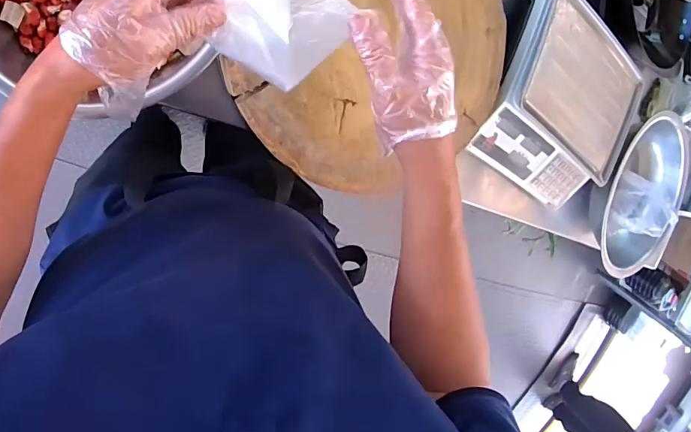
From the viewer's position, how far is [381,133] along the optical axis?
339 millimetres

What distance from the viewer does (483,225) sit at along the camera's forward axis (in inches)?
64.13

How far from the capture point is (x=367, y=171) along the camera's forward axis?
64.5 centimetres

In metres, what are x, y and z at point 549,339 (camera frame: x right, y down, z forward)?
(1.152, 0.686, 2.311)

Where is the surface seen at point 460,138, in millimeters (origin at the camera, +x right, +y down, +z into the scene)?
(175, -108, 670)

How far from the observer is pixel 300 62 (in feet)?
1.17

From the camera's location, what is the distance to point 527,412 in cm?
255.0

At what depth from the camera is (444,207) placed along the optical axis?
14.11 inches

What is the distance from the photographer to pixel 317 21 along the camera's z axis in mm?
381

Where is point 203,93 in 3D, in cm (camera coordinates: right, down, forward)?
(-22.7, -19.8, 70.5)

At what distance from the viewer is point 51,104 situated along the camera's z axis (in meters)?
0.25

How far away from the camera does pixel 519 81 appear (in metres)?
0.69
